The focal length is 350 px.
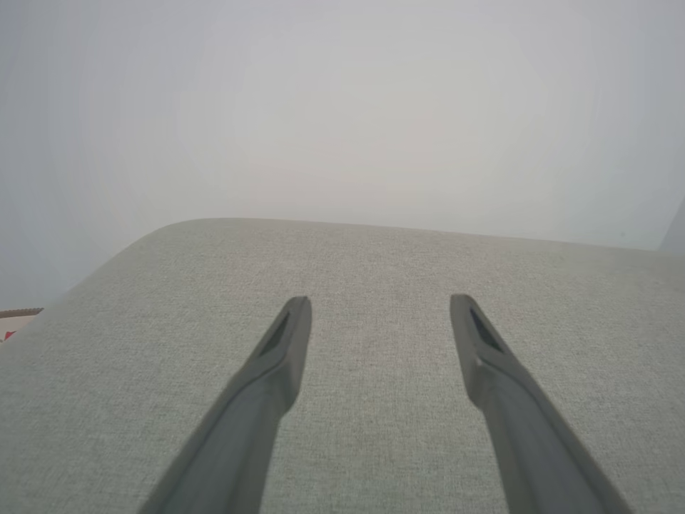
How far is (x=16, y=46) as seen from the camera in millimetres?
613

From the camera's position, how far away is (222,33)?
572 millimetres

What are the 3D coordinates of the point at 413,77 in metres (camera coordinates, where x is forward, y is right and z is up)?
(0.579, 0.121, 0.311)

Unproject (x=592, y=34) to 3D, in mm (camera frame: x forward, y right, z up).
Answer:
(512, 415, 373)

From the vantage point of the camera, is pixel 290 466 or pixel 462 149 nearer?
pixel 290 466

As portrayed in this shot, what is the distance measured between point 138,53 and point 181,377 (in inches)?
23.17

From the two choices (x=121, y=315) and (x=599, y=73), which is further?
(x=599, y=73)

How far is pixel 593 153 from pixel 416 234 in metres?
0.43

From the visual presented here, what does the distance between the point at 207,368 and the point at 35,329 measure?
18.7cm

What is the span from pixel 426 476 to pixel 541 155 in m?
0.62

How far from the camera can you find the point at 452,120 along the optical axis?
610mm

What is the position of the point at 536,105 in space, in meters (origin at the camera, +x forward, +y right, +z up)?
(0.580, 0.350, 0.276)

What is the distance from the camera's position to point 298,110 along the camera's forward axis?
24.71 inches

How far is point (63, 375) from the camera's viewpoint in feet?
0.93

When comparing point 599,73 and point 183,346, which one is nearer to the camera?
point 183,346

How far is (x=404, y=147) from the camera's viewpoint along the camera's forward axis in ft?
2.10

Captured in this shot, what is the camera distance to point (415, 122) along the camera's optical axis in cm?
61.8

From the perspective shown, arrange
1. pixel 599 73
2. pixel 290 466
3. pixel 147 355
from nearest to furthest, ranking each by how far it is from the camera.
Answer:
pixel 290 466 < pixel 147 355 < pixel 599 73

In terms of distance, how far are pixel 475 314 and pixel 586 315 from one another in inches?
12.08

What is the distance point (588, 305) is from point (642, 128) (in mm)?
498

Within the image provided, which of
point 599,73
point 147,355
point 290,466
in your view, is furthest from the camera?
point 599,73

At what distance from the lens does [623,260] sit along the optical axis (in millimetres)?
420

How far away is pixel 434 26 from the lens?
1.743ft
